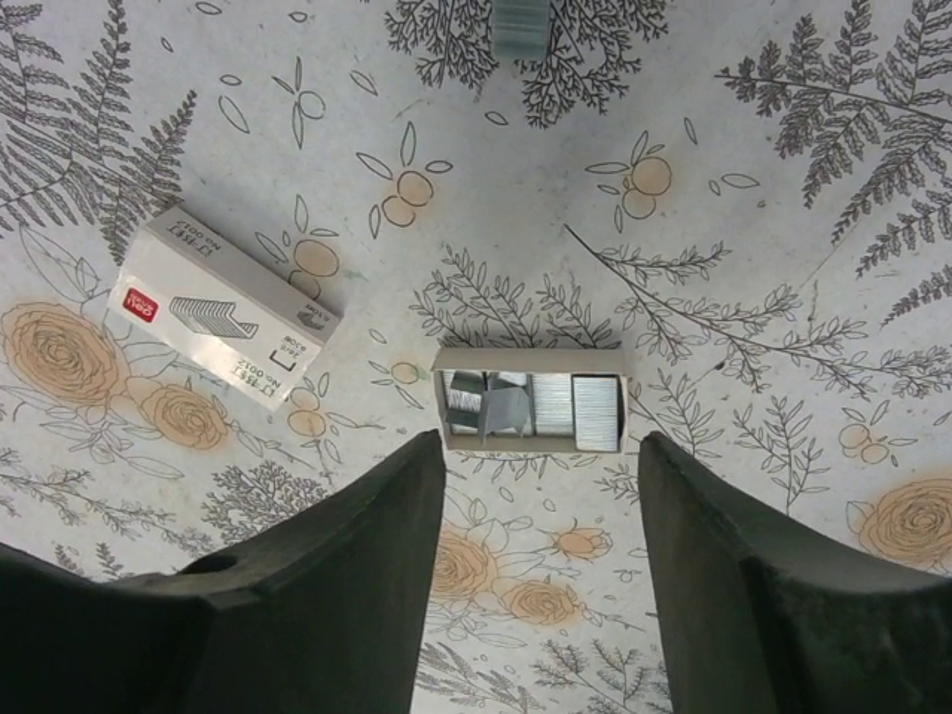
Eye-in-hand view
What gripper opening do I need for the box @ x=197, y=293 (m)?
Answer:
0.034
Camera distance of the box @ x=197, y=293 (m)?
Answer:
0.171
